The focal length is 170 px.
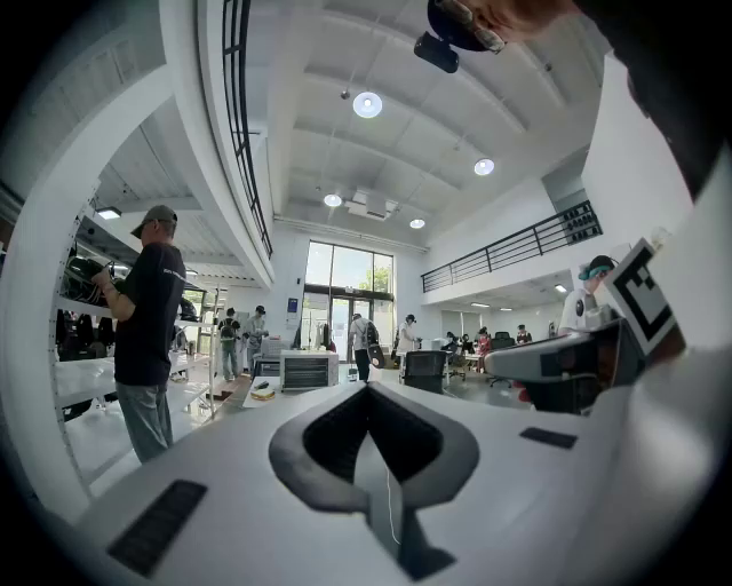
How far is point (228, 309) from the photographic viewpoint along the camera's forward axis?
161.85 inches

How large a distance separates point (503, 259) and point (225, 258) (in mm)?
7227

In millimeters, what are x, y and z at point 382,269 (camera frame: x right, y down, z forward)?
(763, -1049, 7160)

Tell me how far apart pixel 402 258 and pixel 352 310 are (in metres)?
3.07

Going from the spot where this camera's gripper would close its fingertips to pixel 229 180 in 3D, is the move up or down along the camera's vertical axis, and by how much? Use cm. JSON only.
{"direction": "up", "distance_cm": 136.8}

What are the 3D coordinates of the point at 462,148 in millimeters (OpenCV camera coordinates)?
(2768, -4131, 3599)

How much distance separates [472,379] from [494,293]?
2.79m

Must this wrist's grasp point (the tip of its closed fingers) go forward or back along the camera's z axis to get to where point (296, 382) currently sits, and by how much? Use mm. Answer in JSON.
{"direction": "forward", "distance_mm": 1056}

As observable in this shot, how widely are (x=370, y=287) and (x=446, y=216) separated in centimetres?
417.9

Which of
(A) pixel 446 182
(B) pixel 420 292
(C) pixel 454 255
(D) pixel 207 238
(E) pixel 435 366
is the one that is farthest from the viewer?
(B) pixel 420 292

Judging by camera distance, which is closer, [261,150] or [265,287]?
[261,150]

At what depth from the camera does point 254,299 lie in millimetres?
5065

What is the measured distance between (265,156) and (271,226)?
2544 mm

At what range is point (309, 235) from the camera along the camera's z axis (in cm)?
618.1

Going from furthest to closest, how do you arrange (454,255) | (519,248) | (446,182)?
(454,255) → (446,182) → (519,248)

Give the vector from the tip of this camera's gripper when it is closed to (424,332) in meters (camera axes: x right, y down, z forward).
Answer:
(2.451, 1.496, 6.603)

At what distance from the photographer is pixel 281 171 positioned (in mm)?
4334

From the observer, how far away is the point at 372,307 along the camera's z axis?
668.9 cm

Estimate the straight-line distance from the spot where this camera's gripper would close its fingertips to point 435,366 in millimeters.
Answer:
2240

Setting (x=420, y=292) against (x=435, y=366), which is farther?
(x=420, y=292)

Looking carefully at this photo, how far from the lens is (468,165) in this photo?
160.73 inches

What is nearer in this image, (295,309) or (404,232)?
(295,309)

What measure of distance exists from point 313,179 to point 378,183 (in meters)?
2.17

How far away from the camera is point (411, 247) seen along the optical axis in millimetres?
7161

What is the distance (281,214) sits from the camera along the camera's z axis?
5.65 meters

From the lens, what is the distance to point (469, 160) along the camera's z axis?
3920 millimetres

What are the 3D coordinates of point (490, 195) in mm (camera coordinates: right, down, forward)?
(4108, -3254, 4445)
